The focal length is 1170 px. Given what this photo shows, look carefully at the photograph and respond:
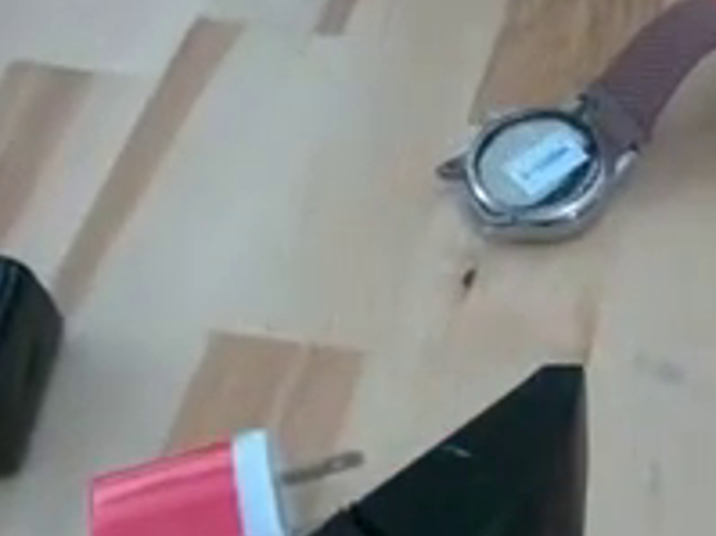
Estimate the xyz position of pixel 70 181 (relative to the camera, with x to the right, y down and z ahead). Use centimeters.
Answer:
(-7.1, -2.3, 33.1)

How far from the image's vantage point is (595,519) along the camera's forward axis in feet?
0.83

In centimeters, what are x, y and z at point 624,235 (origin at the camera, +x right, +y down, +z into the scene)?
(6.7, -0.8, 29.2)

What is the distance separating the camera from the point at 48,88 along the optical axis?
0.35m

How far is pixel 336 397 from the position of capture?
0.28 meters

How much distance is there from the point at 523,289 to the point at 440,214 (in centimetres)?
3.2

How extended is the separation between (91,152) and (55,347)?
6.1cm

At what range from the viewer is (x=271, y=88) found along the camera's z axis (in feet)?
1.11

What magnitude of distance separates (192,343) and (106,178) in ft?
0.19

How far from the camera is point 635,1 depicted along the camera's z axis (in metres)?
0.34

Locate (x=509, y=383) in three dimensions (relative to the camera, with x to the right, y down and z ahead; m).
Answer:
(0.036, 0.027, 0.274)

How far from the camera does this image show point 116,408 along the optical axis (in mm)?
289

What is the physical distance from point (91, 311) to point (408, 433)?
8.5 centimetres

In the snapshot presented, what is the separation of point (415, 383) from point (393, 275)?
31 millimetres

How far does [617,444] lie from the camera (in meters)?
0.26

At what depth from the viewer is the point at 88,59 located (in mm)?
356

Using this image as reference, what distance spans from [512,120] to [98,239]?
0.11 m

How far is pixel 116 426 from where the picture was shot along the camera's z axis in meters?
0.29
